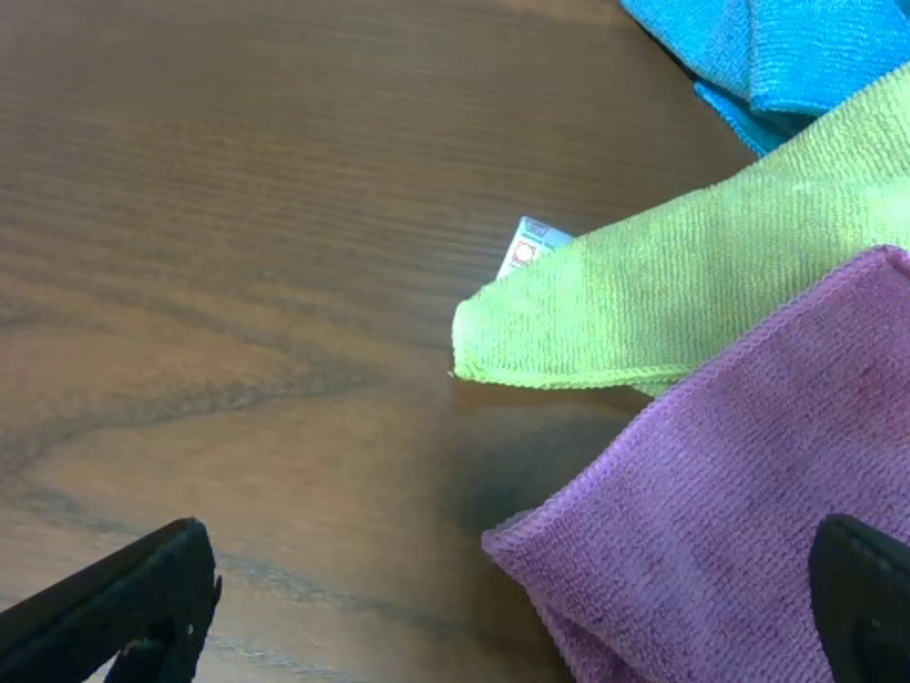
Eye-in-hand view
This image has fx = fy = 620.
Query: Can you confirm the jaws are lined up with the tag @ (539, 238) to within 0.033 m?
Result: Yes.
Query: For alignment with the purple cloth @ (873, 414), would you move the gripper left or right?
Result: right
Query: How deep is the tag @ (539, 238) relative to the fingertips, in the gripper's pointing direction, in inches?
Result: 5.6
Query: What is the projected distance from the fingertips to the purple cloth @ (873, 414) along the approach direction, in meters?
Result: 0.064
